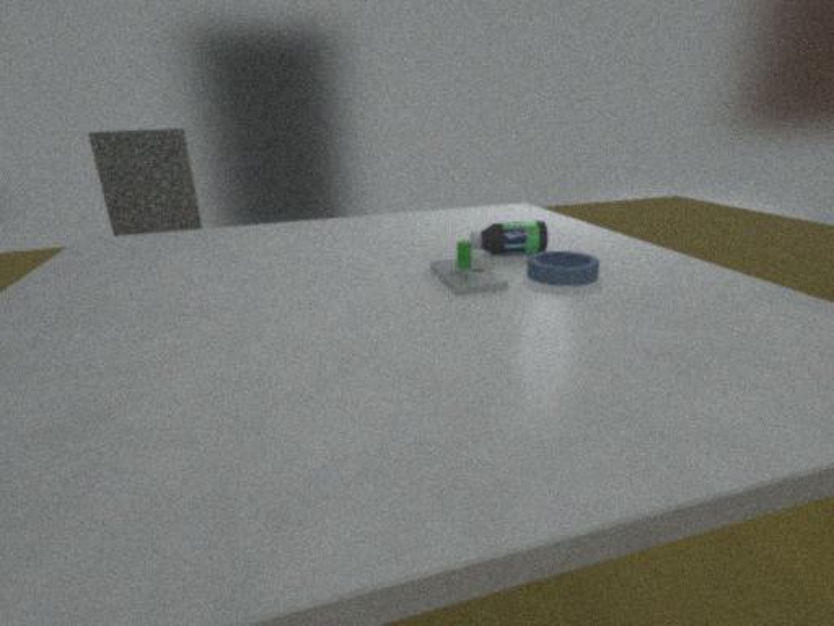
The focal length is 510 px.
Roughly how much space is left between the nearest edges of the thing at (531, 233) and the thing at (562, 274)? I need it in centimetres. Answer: 5.3
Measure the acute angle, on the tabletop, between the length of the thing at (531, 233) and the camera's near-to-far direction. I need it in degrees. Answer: 84
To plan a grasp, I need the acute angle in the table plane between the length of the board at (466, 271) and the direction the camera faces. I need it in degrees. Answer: 13
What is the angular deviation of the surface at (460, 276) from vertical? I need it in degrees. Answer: 88
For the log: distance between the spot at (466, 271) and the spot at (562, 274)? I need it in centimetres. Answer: 13.4
